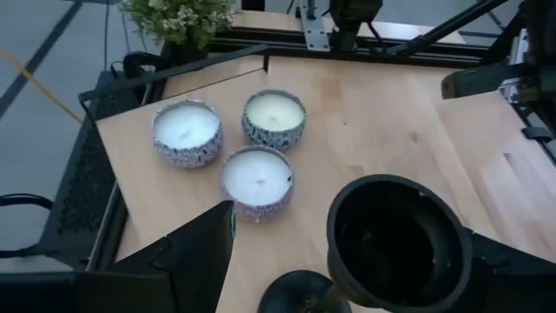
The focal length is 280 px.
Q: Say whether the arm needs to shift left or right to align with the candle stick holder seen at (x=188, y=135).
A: left
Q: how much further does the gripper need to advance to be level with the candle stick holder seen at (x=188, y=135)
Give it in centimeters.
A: ~13.9 cm
